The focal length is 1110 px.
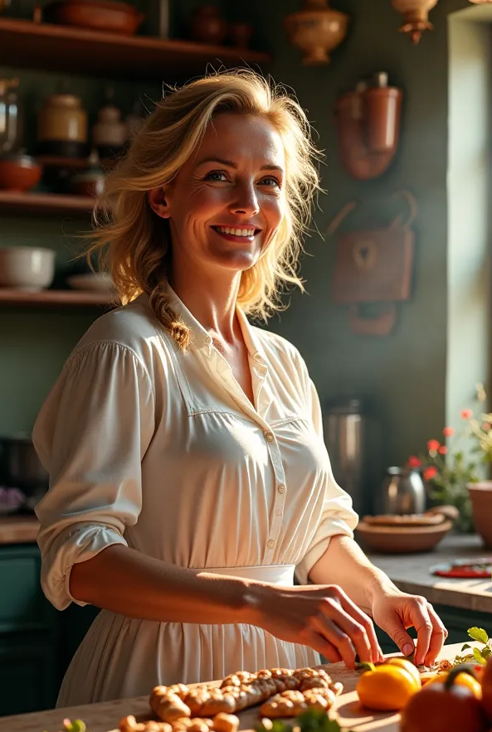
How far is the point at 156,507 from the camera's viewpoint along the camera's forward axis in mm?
1646

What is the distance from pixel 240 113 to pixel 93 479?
2.21 feet

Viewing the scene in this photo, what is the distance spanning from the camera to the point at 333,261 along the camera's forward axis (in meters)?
3.77

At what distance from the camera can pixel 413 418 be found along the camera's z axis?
3.45 metres

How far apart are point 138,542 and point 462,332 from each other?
74.8 inches

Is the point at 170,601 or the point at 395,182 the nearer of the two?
the point at 170,601

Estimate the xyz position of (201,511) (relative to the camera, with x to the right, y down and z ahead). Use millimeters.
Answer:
(-67, 218, 1656)

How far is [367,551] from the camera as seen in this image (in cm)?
301

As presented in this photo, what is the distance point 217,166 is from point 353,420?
70.0 inches

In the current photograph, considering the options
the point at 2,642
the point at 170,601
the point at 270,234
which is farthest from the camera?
the point at 2,642

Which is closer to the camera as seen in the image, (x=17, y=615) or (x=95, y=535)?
(x=95, y=535)

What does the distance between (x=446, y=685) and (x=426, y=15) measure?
2583 mm

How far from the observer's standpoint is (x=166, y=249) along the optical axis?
1.92 m

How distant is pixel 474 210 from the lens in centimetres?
339

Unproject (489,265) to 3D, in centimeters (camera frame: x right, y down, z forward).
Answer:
(75, -31, 341)

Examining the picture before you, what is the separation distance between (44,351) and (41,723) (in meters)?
2.87

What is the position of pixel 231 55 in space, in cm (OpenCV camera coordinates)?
(-5, -111, 398)

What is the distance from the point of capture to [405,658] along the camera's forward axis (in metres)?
1.57

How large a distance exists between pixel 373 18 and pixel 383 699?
2.77 m

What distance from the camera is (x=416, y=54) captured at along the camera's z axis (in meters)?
3.44

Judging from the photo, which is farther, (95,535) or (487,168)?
(487,168)

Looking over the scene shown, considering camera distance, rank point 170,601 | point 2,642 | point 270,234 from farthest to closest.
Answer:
point 2,642 > point 270,234 > point 170,601

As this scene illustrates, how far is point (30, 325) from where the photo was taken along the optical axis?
4018mm
